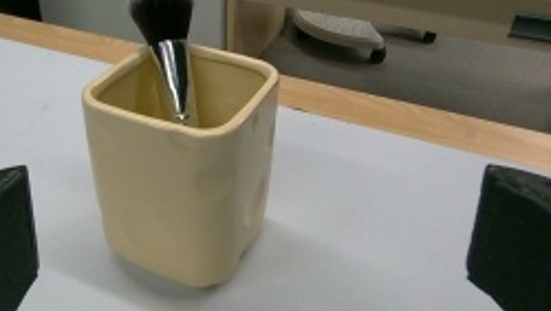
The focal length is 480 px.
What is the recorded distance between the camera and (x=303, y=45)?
205.0 centimetres

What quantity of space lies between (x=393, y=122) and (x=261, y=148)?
24.6 cm

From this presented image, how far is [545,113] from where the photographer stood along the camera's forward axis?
5.683 feet

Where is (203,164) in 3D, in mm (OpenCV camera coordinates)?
(-31, 4, 204)

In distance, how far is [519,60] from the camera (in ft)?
6.754

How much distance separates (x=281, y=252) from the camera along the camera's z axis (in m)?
0.294

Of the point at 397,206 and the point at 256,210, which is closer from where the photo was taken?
the point at 256,210

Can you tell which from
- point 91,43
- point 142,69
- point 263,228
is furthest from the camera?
point 91,43

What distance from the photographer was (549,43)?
1321mm

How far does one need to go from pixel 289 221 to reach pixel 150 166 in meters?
0.129

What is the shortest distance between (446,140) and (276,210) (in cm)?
19.4

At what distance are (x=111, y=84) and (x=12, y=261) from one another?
17.3 centimetres

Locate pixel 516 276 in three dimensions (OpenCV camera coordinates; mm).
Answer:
(40, 21, 87)

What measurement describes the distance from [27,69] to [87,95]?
0.297 metres

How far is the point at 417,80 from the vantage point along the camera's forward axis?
6.099 feet

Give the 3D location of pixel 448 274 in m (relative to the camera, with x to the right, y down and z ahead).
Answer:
(0.099, 0.069, 0.293)

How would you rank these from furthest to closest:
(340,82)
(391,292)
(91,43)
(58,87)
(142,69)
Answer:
(340,82)
(91,43)
(58,87)
(391,292)
(142,69)

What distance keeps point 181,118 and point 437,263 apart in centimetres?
17.5

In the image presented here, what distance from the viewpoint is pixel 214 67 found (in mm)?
264

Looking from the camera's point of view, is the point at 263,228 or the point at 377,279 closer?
the point at 377,279

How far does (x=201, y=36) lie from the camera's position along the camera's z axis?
163.3cm

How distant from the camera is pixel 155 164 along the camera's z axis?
8.25 inches

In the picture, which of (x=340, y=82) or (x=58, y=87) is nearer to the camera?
(x=58, y=87)
